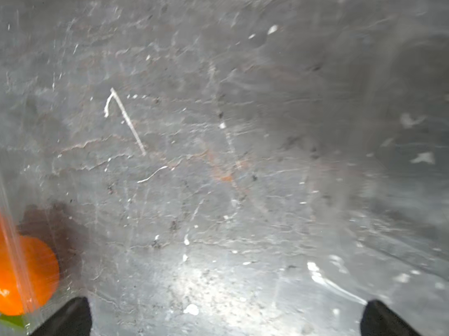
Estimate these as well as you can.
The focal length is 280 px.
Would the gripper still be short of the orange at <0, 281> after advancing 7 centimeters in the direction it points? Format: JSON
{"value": true}
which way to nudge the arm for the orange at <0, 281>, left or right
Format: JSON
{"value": "left"}
